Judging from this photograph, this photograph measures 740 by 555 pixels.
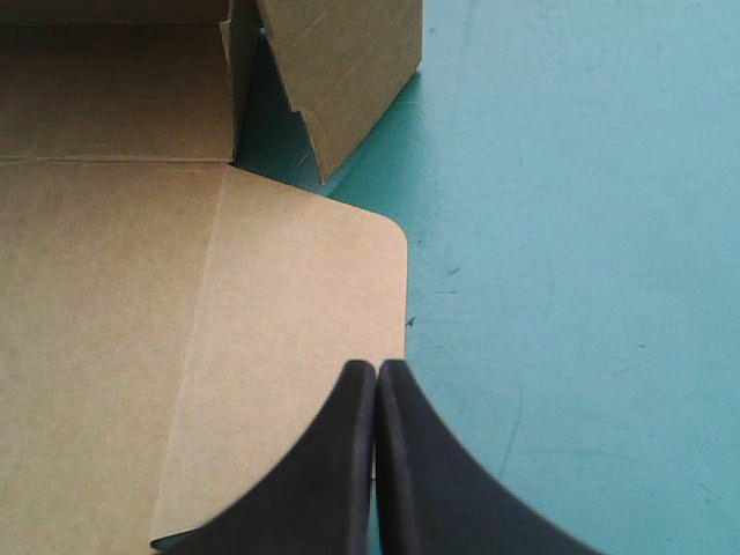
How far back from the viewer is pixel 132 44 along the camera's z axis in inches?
13.67

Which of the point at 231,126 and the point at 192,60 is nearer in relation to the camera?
the point at 231,126

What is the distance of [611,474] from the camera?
235 mm

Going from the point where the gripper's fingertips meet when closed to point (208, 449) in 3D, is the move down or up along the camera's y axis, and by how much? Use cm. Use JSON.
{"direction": "down", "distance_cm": 5.3}

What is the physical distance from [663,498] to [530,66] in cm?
22.8

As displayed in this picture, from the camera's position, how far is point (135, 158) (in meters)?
0.312

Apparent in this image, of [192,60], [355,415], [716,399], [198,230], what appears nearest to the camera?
[355,415]

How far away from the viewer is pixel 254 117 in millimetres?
322

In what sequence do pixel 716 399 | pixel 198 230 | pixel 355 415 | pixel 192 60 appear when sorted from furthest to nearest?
pixel 192 60 > pixel 198 230 > pixel 716 399 > pixel 355 415

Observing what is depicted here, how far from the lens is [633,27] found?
0.337 metres

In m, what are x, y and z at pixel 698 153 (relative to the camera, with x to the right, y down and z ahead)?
(0.172, -0.051, 0.300)

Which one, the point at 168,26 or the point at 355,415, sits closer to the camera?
the point at 355,415

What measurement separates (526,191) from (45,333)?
0.244 metres

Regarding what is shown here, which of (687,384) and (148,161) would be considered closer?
(687,384)

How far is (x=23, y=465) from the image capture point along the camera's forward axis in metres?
0.245

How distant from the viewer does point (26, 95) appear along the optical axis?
333mm

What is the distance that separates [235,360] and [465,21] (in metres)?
0.237

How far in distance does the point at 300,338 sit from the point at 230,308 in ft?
0.122

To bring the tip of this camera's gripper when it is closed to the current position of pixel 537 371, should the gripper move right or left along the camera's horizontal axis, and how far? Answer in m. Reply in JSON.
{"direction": "right", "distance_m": 0.073}

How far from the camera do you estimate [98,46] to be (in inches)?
13.68

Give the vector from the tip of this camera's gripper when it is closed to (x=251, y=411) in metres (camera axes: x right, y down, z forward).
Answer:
(-0.053, 0.038, 0.129)

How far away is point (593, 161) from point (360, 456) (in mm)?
258

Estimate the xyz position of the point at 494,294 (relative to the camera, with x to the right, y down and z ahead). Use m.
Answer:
(0.059, 0.021, 0.270)

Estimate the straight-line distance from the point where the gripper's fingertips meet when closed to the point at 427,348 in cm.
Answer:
14.0

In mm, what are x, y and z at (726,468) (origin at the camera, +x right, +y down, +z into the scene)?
(146, 89, 234)

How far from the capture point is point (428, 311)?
0.877ft

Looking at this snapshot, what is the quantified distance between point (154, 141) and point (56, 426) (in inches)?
5.97
